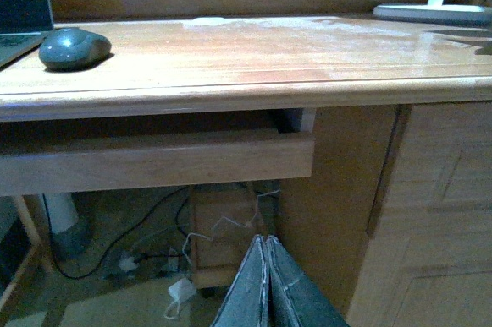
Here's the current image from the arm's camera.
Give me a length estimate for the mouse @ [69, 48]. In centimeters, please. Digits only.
8
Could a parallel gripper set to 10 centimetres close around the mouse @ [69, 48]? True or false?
true
